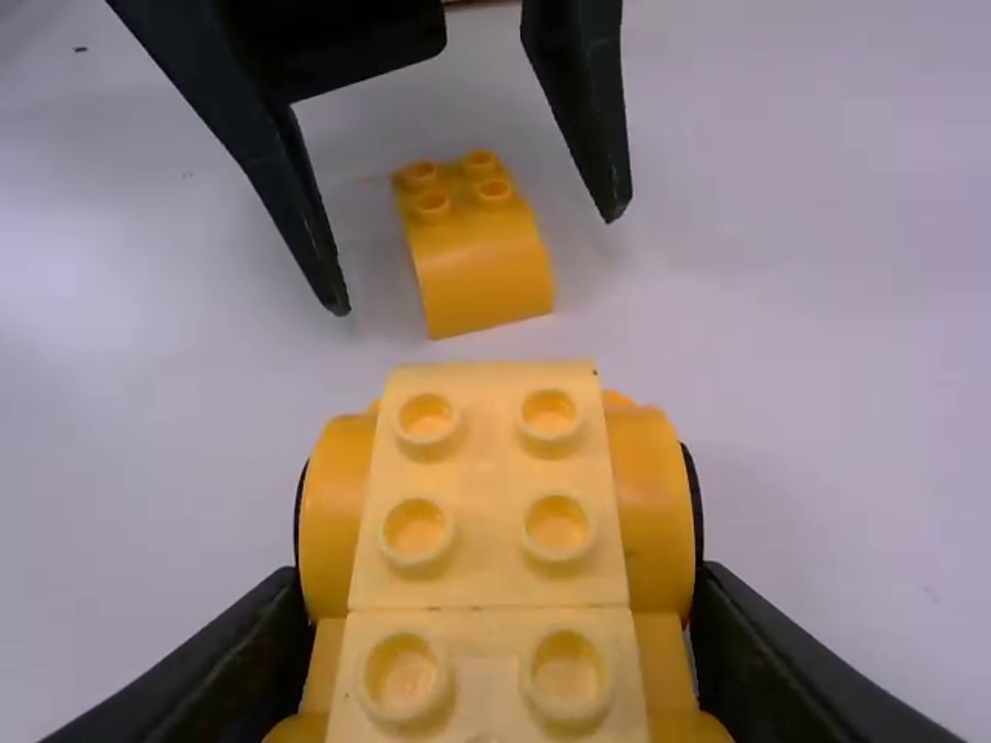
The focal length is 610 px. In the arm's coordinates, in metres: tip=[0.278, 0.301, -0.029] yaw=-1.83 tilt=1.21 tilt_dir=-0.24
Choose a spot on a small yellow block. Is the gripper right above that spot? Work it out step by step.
Small yellow block: pixel (482, 279)
Where the gripper would land: (501, 601)
Error right in the image ≈ -0.004 m
Error up in the image ≈ 0.081 m
Image right, in the arm's axes = (cos(yaw), sin(yaw)) = (cos(-1.83), sin(-1.83)) = (-0.256, -0.967)
Image up, in the arm's axes = (-sin(yaw), cos(yaw)) = (0.967, -0.256)
Move = error right × image right + error up × image up = -0.004 × (-0.256, -0.967) + 0.081 × (0.967, -0.256) = (0.079, -0.017) m
Target = tip + move = (0.278, 0.301) + (0.079, -0.017) = (0.357, 0.284) m
Length of the move = √(0.079² + (-0.017)²) = 0.081 m
Lined up (within 0.02 m)? 0.081 ≥ 0.02, so no
